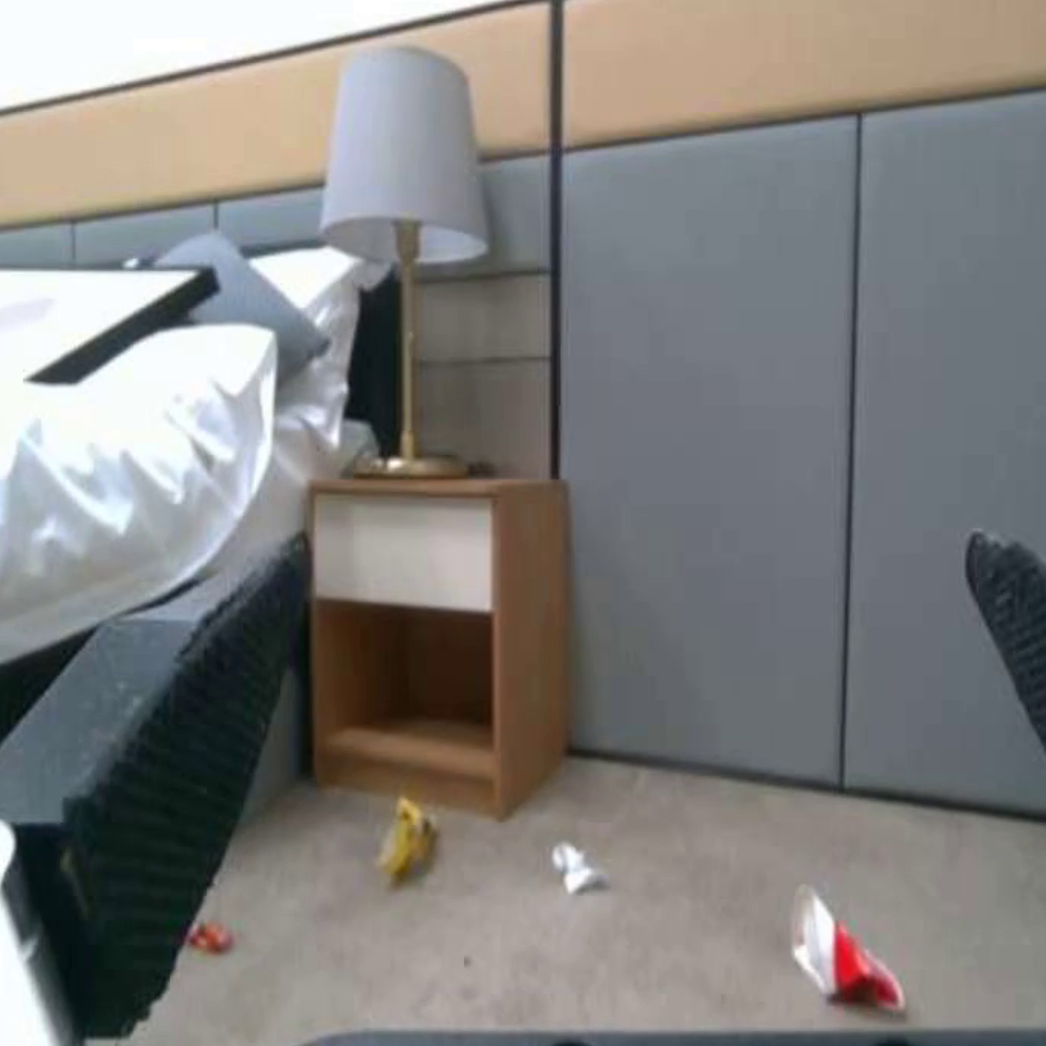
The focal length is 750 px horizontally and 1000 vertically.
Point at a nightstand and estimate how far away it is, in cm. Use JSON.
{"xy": [435, 642], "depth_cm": 163.2}
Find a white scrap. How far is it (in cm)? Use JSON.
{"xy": [576, 866], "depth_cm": 112.9}
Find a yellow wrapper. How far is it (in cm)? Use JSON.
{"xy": [408, 838], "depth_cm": 114.7}
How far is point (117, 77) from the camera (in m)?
1.859
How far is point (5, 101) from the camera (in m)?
1.991
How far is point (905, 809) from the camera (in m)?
1.341
